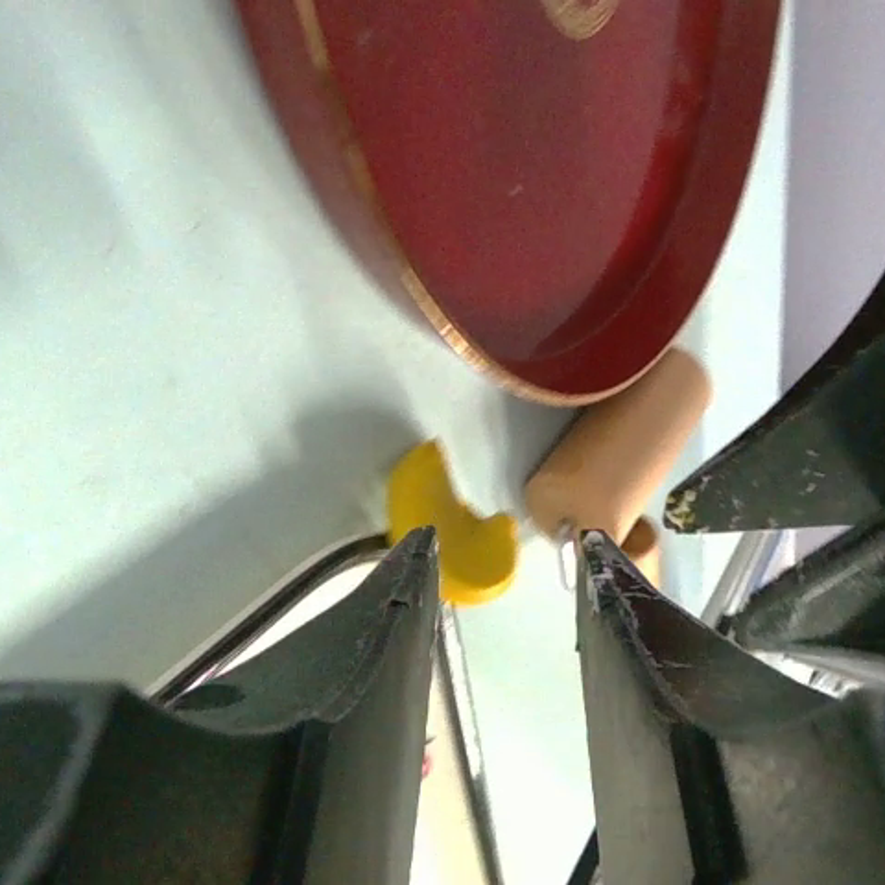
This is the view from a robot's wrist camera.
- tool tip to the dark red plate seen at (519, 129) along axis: 14.2 cm
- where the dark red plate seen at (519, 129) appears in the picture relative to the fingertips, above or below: above
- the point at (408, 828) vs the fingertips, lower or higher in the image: lower
